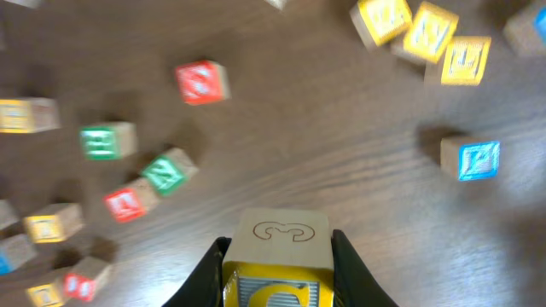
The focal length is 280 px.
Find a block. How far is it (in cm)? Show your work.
Position in the image: (277, 264)
Edge pixels: (224, 257), (333, 257)
Size in pixels = 333 - 224 = 109 px
Physical size ≈ 3.0 cm
Depth = focal length · physical size / size in pixels = 280 · 3.0 / 109 = 7.7 cm
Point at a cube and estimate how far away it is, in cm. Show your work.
Position in the image: (201, 76)
Edge pixels: (198, 61), (207, 102)
Size in pixels = √((207 - 198)² + (102 - 61)²) = 42 px
Physical size ≈ 3.4 cm
Depth = focal length · physical size / size in pixels = 280 · 3.4 / 42 = 22.7 cm
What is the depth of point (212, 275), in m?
0.069
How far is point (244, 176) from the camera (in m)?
0.284
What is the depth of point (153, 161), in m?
0.285
